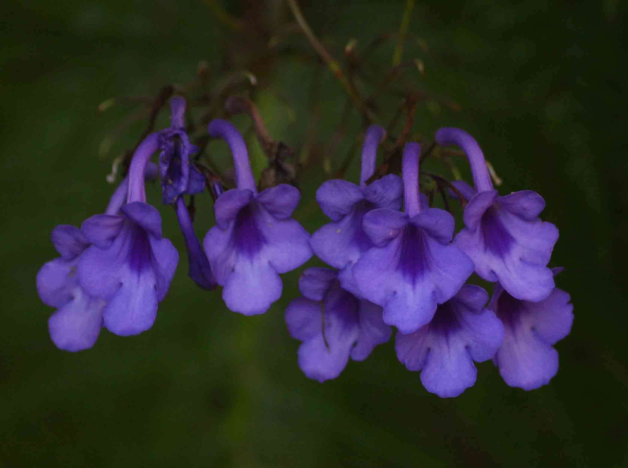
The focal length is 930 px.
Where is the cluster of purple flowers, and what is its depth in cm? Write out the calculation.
Location: (357, 252)
Edge pixels: (52, 237), (568, 297)
Apparent size = sqrt((568 - 52)^2 + (297 - 237)^2) = 519 px
True size ≈ 11.7 cm
Distance from the camera = focal length * true size / apparent size = 930 * 11.7 / 519 = 21.0 cm
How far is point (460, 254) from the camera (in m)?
0.20
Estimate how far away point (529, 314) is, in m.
0.22
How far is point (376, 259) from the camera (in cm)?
20.4
